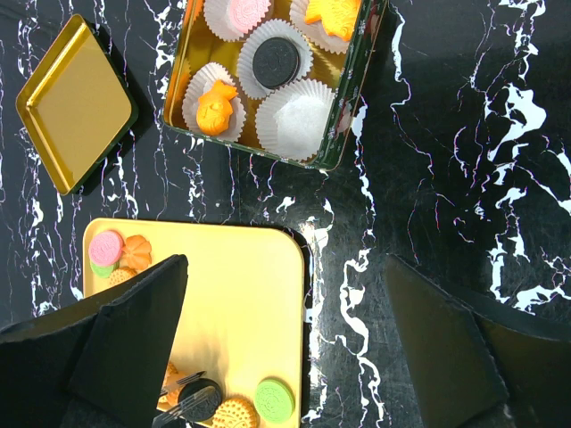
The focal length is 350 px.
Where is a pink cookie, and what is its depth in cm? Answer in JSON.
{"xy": [105, 247], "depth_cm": 42.9}
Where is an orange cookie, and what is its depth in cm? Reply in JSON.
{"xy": [235, 412], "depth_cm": 35.9}
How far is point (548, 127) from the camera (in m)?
0.26
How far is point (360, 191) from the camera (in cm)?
31.4
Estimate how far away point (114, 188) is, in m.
0.44
